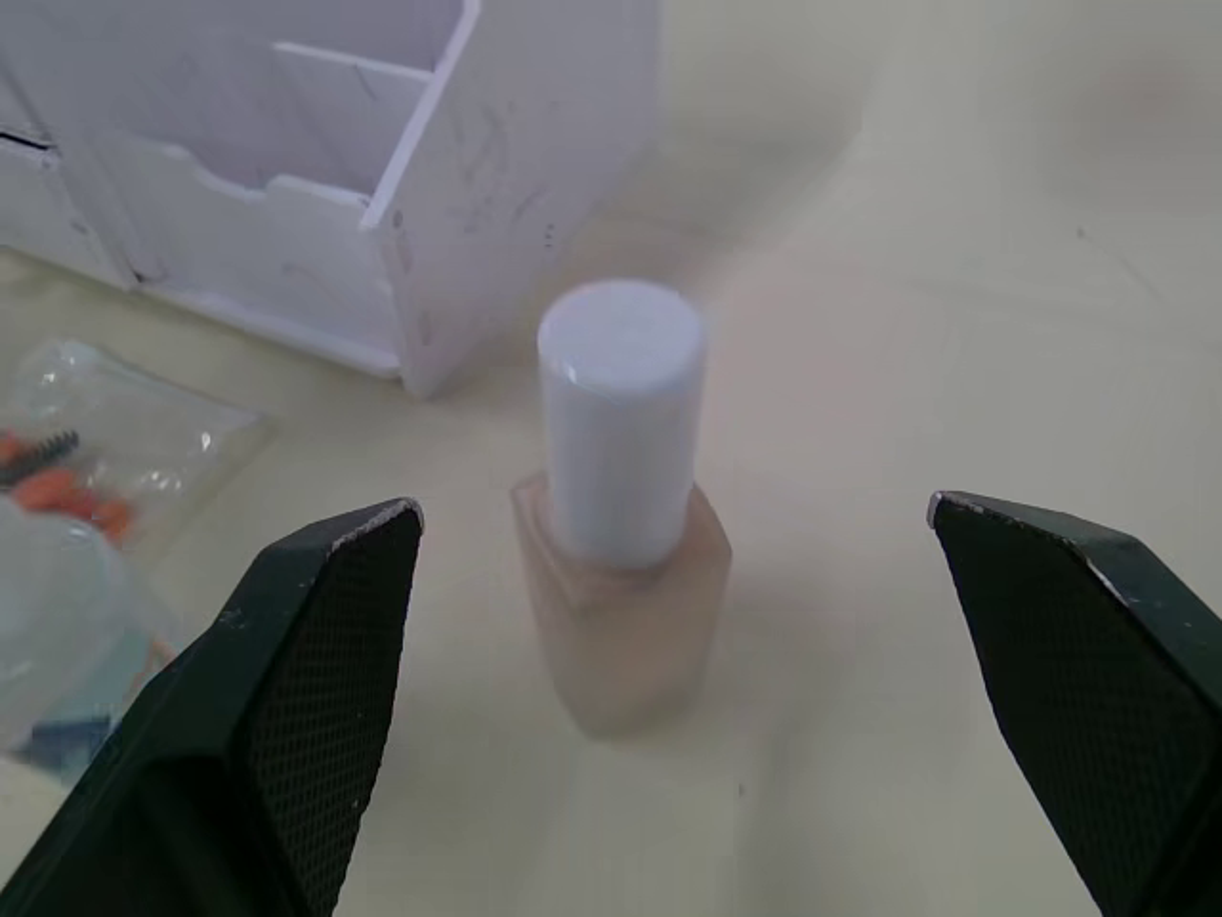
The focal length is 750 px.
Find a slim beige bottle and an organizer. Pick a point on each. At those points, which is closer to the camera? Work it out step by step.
Slim beige bottle: at (625, 545), depth ≈ 12.1 cm
Organizer: at (287, 115), depth ≈ 25.8 cm
Depths: 12.1 < 25.8
Closer: slim beige bottle
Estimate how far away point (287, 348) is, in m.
0.257
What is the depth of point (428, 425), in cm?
23.6
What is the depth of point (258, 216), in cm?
21.5
